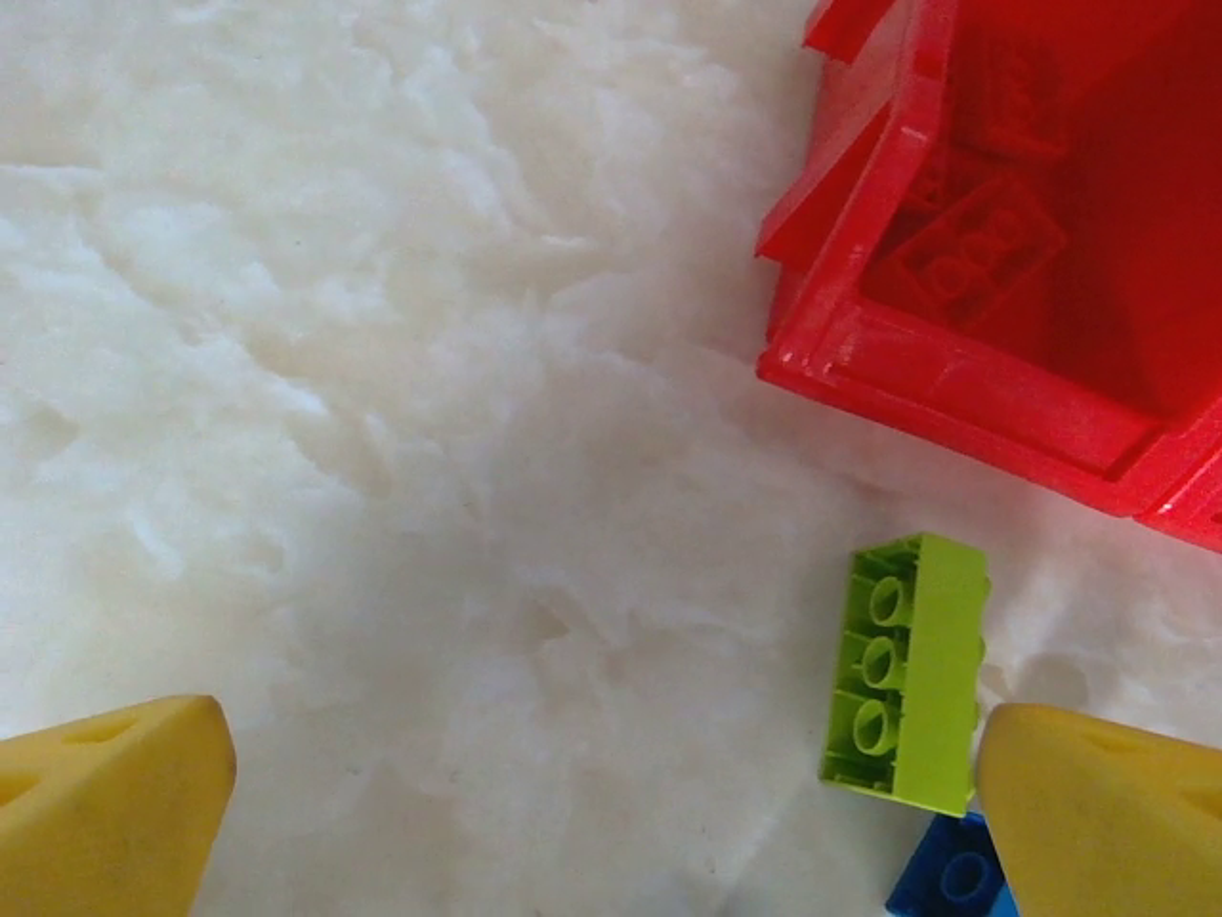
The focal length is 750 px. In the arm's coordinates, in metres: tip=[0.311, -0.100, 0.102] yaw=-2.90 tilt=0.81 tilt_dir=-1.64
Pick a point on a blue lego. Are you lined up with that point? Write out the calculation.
Blue lego: pixel (951, 877)
Going straight down, the gripper lands at: (483, 721)
Offset right in the picture ≈ 0.115 m
Offset up in the picture ≈ -0.036 m
Picture right, in the arm's axes = (cos(yaw), sin(yaw)) = (cos(-2.90), sin(-2.90)) = (-0.971, -0.239)
Picture up, in the arm's axes = (-sin(yaw), cos(yaw)) = (0.239, -0.971)
Move = offset right * picture right + offset up * picture up = 0.115 * (-0.971, -0.239) + (-0.036) * (0.239, -0.971) = (-0.120, 0.007) m
Target = tip + move = (0.311, -0.100) + (-0.120, 0.007) = (0.191, -0.093) m
Length of the move = sqrt((-0.120)^2 + 0.007^2) = 0.120 m
Lined up (within 0.02 m)? 0.120 >= 0.02, so no
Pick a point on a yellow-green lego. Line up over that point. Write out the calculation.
Yellow-green lego: pixel (902, 725)
Going straight down, the gripper lands at: (483, 721)
Offset right in the picture ≈ 0.091 m
Offset up in the picture ≈ 0.000 m
Picture right, in the arm's axes = (cos(yaw), sin(yaw)) = (cos(-2.90), sin(-2.90)) = (-0.971, -0.239)
Picture up, in the arm's axes = (-sin(yaw), cos(yaw)) = (0.239, -0.971)
Move = offset right * picture right + offset up * picture up = 0.091 * (-0.971, -0.239) + 0.000 * (0.239, -0.971) = (-0.088, -0.022) m
Target = tip + move = (0.311, -0.100) + (-0.088, -0.022) = (0.223, -0.122) m
Length of the move = sqrt((-0.088)^2 + (-0.022)^2) = 0.091 m
Lined up to begin with (within 0.02 m)? 0.091 >= 0.02, so no
